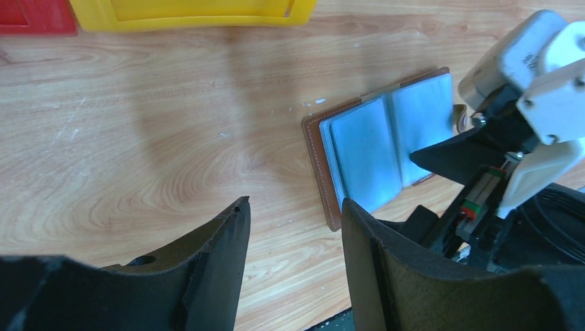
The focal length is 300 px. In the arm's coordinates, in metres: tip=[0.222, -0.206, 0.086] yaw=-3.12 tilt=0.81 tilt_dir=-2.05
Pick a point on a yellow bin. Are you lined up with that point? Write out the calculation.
Yellow bin: pixel (104, 15)
Spot straight below the gripper: (246, 171)
Offset right in the picture: about -0.076 m
Offset up in the picture: about 0.086 m
Picture right, in the arm's axes = (cos(yaw), sin(yaw)) = (cos(-3.12), sin(-3.12)) = (-1.000, -0.022)
Picture up, in the arm's axes = (-sin(yaw), cos(yaw)) = (0.022, -1.000)
Move = offset right * picture right + offset up * picture up = -0.076 * (-1.000, -0.022) + 0.086 * (0.022, -1.000) = (0.078, -0.084) m
Target = tip + move = (0.222, -0.206) + (0.078, -0.084) = (0.300, -0.290) m
Distance to move = sqrt(0.078^2 + (-0.084)^2) = 0.115 m
Lined up (within 0.02 m)? 0.115 >= 0.02, so no
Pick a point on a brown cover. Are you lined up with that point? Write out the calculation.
Brown cover: pixel (311, 121)
Spot straight below the gripper: (246, 171)
Offset right in the picture: about 0.052 m
Offset up in the picture: about 0.036 m
Picture right, in the arm's axes = (cos(yaw), sin(yaw)) = (cos(-3.12), sin(-3.12)) = (-1.000, -0.022)
Picture up, in the arm's axes = (-sin(yaw), cos(yaw)) = (0.022, -1.000)
Move = offset right * picture right + offset up * picture up = 0.052 * (-1.000, -0.022) + 0.036 * (0.022, -1.000) = (-0.051, -0.037) m
Target = tip + move = (0.222, -0.206) + (-0.051, -0.037) = (0.171, -0.243) m
Distance to move = sqrt((-0.051)^2 + (-0.037)^2) = 0.063 m
Lined up (within 0.02 m)? 0.063 >= 0.02, so no
